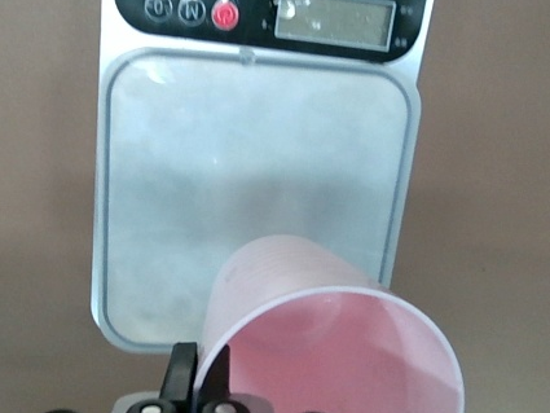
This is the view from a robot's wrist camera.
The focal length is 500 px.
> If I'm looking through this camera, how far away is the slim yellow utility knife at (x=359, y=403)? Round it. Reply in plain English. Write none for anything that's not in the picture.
none
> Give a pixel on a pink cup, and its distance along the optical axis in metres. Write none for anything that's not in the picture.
(x=331, y=369), 0.21 metres
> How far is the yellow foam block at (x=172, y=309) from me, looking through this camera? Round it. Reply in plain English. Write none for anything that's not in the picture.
none
